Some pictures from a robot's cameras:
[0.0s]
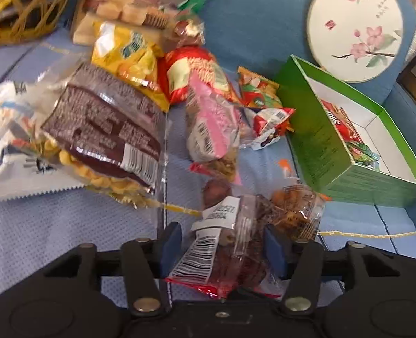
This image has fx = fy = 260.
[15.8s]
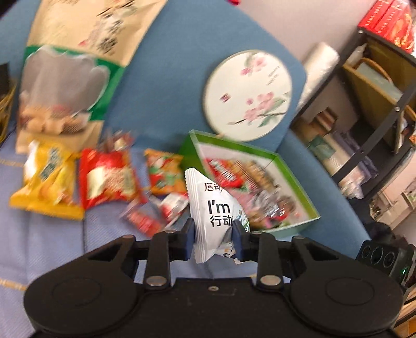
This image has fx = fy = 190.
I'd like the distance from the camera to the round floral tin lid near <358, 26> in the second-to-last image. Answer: 32.1 cm
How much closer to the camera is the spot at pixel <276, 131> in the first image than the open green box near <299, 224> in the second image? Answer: 6.4 cm
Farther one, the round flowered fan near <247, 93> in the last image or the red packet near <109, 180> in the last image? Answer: the round flowered fan
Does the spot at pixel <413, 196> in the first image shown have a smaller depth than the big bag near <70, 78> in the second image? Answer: no
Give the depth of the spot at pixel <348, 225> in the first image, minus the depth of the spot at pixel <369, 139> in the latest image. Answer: -13.9 cm
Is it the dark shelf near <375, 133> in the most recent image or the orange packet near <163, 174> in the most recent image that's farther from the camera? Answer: the dark shelf
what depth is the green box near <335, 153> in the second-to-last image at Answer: 24.5 cm
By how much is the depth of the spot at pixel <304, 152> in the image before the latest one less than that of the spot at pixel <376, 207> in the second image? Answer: 129.7 cm
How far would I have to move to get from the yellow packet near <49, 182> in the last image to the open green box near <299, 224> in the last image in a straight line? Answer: 38.4 cm
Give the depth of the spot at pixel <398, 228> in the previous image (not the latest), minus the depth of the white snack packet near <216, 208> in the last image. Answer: 16.6 cm
